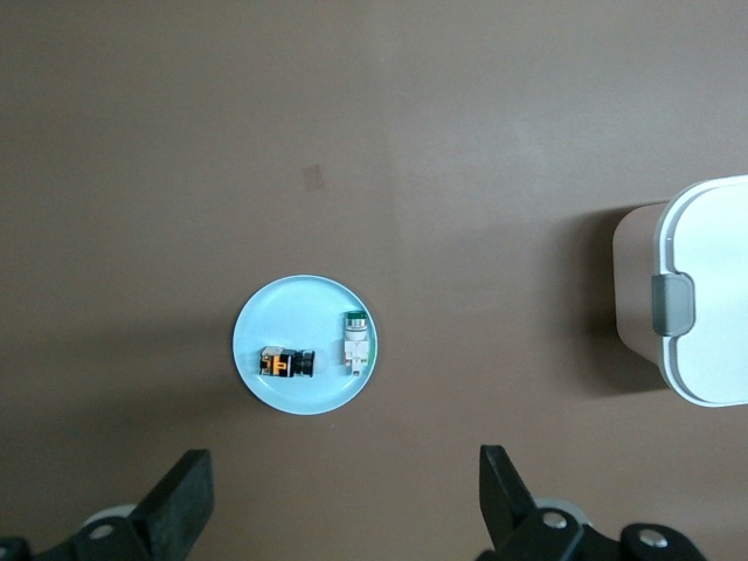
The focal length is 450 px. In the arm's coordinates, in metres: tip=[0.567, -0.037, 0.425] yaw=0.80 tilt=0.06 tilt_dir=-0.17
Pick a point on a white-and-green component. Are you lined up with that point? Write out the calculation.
White-and-green component: at (358, 344)
Going straight down, the gripper lands at: (359, 288)
Gap right in the picture ≈ -0.003 m
Gap up in the picture ≈ -0.066 m
Picture right, in the arm's axes = (cos(yaw), sin(yaw)) = (cos(0.80), sin(0.80)) = (0.697, 0.717)
Picture up, in the arm's axes = (-sin(yaw), cos(yaw)) = (-0.717, 0.697)
Move = gap right × picture right + gap up × picture up = -0.003 × (0.697, 0.717) + (-0.066) × (-0.717, 0.697) = (0.045, -0.048) m
New position = tip + move = (0.567, -0.037) + (0.045, -0.048) = (0.612, -0.085) m
Distance to move = √(0.045² + (-0.048)²) = 0.066 m
Lined up (within 0.02 m)? 0.066 ≥ 0.02, so no
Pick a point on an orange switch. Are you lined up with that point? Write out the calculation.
Orange switch: at (288, 364)
Going straight down, the gripper lands at: (359, 288)
Gap right in the picture ≈ -0.092 m
Gap up in the picture ≈ -0.089 m
Picture right, in the arm's axes = (cos(yaw), sin(yaw)) = (cos(0.80), sin(0.80)) = (0.697, 0.717)
Picture up, in the arm's axes = (-sin(yaw), cos(yaw)) = (-0.717, 0.697)
Move = gap right × picture right + gap up × picture up = -0.092 × (0.697, 0.717) + (-0.089) × (-0.717, 0.697) = (0.000, -0.128) m
New position = tip + move = (0.567, -0.037) + (0.000, -0.128) = (0.567, -0.165) m
Distance to move = √(0.000² + (-0.128)²) = 0.128 m
Lined up (within 0.02 m)? 0.128 ≥ 0.02, so no
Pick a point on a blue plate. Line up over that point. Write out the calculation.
Blue plate: at (305, 309)
Going straight down, the gripper lands at: (359, 288)
Gap right in the picture ≈ -0.070 m
Gap up in the picture ≈ -0.025 m
Picture right, in the arm's axes = (cos(yaw), sin(yaw)) = (cos(0.80), sin(0.80)) = (0.697, 0.717)
Picture up, in the arm's axes = (-sin(yaw), cos(yaw)) = (-0.717, 0.697)
Move = gap right × picture right + gap up × picture up = -0.070 × (0.697, 0.717) + (-0.025) × (-0.717, 0.697) = (-0.031, -0.068) m
New position = tip + move = (0.567, -0.037) + (-0.031, -0.068) = (0.536, -0.105) m
Distance to move = √((-0.031)² + (-0.068)²) = 0.075 m
Lined up to begin with (within 0.02 m)? 0.075 ≥ 0.02, so no
